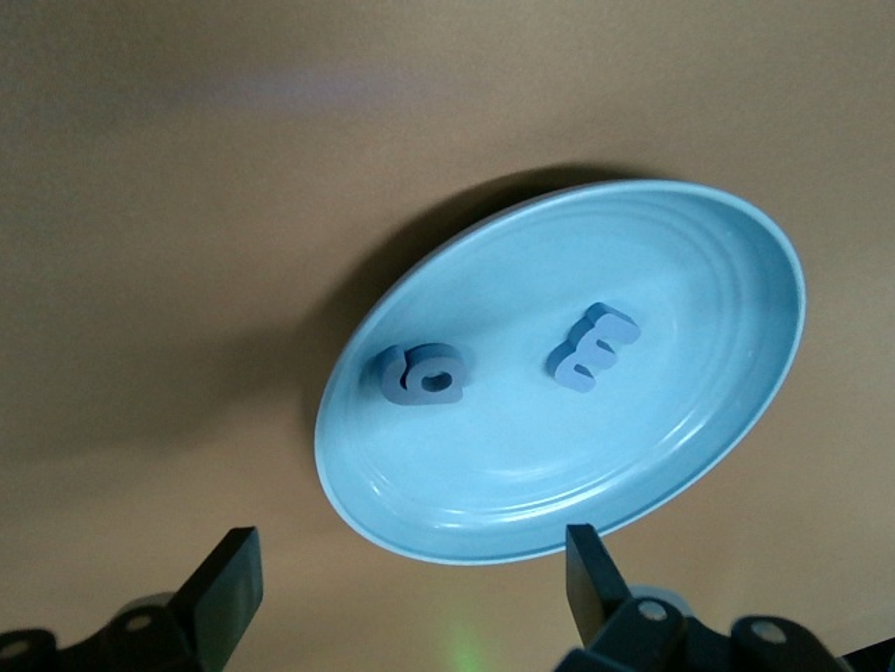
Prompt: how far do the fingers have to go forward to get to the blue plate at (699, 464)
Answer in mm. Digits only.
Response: 92

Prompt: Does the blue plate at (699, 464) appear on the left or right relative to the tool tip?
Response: right

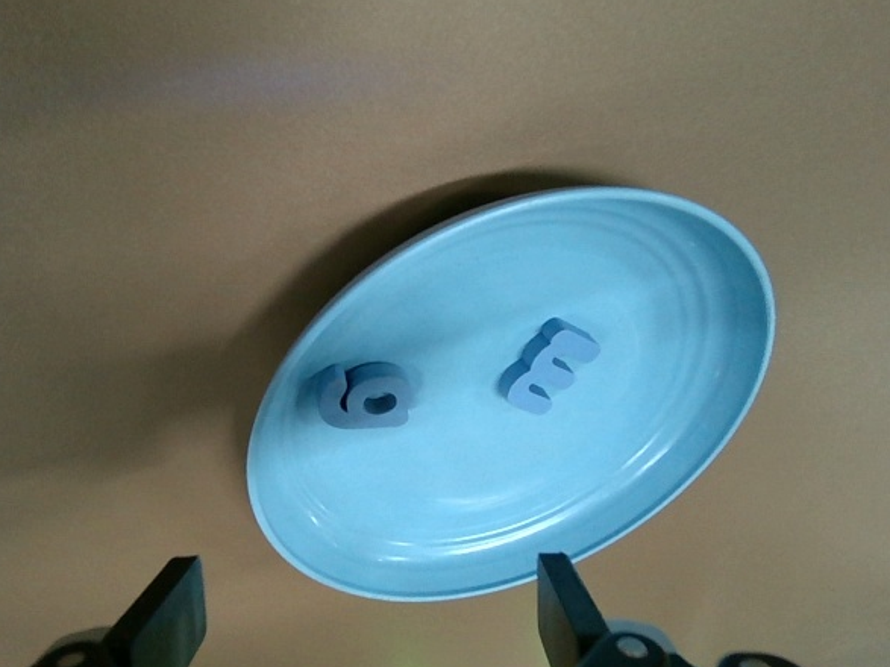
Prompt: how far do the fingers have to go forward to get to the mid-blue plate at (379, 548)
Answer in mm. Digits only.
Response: 80

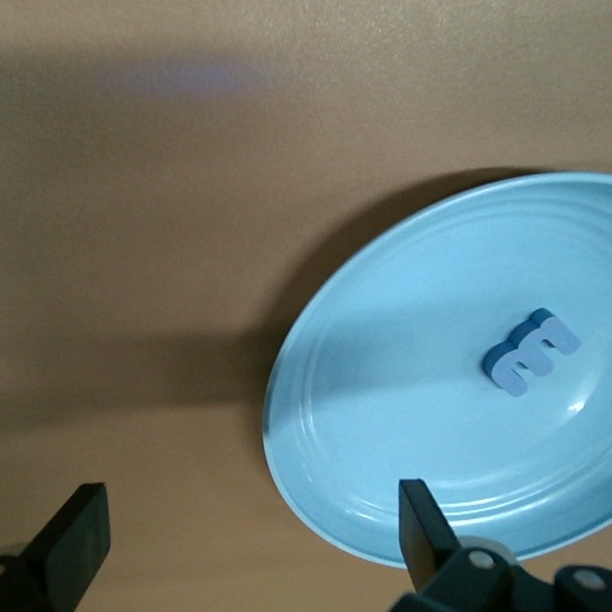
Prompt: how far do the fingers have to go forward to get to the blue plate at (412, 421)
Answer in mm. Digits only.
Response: 58

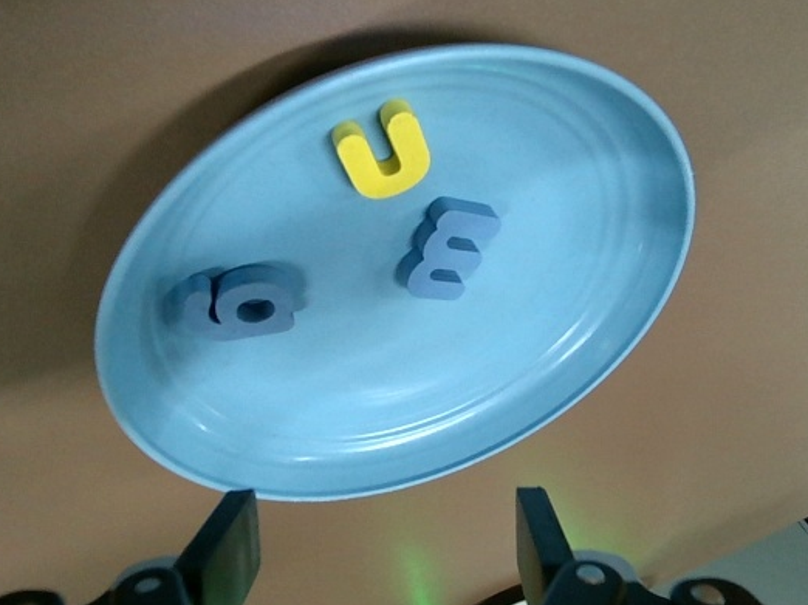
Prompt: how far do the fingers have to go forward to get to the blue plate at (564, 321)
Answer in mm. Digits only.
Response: 84

